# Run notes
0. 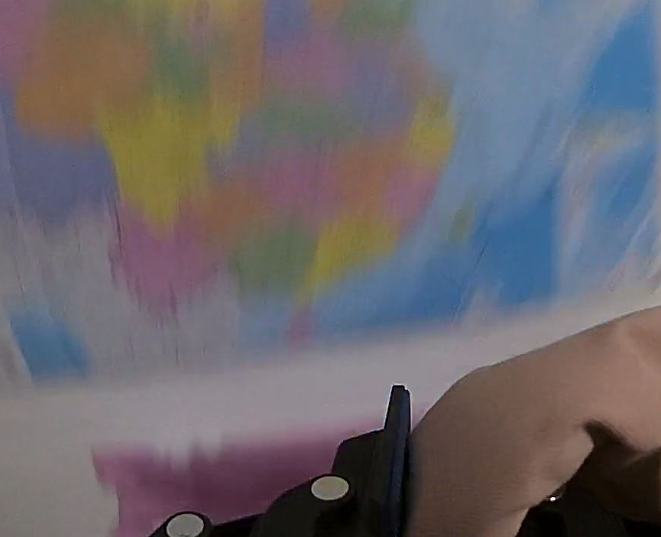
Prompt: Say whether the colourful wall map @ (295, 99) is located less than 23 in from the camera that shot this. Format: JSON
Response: {"value": true}

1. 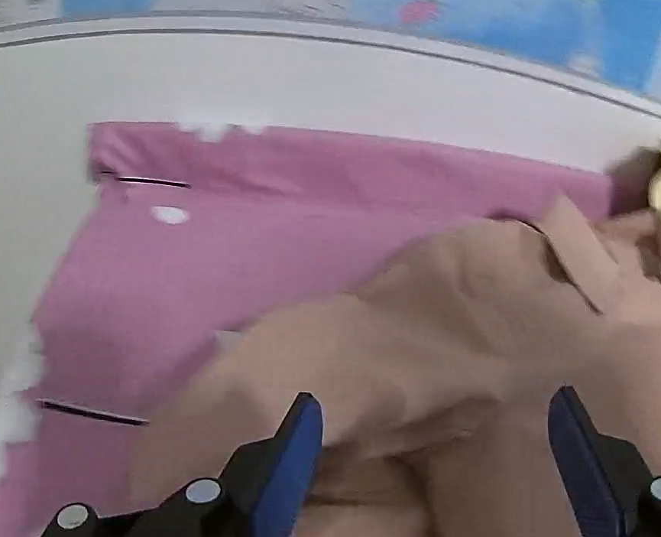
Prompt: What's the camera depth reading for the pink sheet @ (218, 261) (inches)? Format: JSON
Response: {"value_in": 14.7}

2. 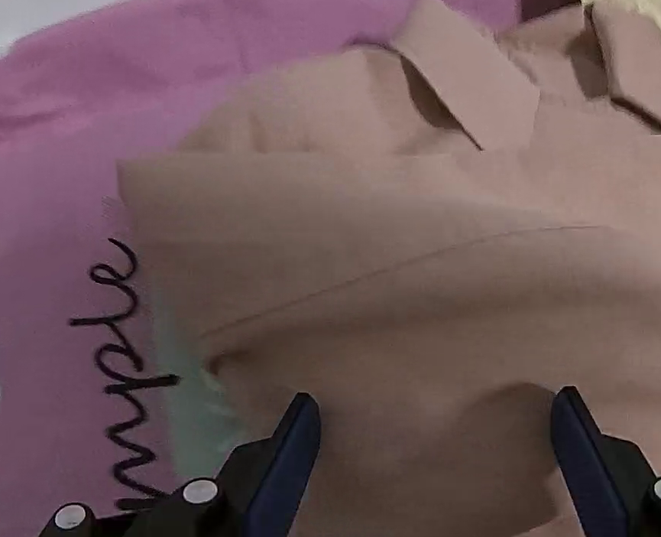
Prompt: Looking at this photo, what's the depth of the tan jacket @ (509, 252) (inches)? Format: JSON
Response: {"value_in": 4.5}

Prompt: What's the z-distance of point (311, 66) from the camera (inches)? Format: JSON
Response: {"value_in": 8.9}

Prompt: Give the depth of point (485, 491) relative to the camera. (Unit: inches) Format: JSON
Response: {"value_in": 4.1}

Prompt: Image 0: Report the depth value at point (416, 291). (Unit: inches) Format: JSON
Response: {"value_in": 17.1}

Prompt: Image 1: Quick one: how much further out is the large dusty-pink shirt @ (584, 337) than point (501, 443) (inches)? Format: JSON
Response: {"value_in": 3.0}

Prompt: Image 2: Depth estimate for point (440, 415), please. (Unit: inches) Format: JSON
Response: {"value_in": 4.5}

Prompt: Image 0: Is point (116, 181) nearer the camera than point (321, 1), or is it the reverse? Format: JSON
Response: {"value": "point (321, 1)"}

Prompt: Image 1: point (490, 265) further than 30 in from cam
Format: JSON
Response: {"value": false}

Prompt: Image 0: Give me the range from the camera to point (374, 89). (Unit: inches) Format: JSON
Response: {"value_in": 14.3}

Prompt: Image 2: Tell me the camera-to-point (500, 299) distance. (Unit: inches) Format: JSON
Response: {"value_in": 4.6}

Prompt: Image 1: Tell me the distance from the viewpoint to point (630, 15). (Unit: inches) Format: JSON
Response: {"value_in": 14.3}

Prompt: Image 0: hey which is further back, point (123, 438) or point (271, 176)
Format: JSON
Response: {"value": "point (123, 438)"}

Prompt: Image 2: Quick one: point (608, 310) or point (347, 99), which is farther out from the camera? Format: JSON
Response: {"value": "point (347, 99)"}

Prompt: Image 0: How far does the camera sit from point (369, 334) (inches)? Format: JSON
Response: {"value_in": 17.8}

